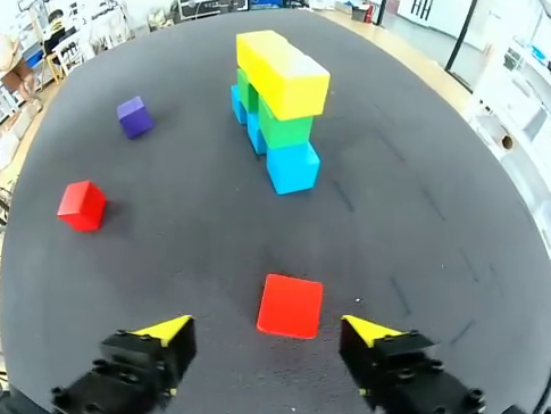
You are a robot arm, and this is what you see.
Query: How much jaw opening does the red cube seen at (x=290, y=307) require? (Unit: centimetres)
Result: Approximately 3.0 cm.
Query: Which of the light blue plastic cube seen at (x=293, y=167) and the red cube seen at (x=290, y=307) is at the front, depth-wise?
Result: The red cube.
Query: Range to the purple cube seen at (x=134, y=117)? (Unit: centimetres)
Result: Approximately 18.7 cm.
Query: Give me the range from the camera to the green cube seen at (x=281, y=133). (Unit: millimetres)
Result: Approximately 146 mm.
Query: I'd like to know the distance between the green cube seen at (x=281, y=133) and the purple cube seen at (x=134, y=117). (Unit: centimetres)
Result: Approximately 15.7 cm.
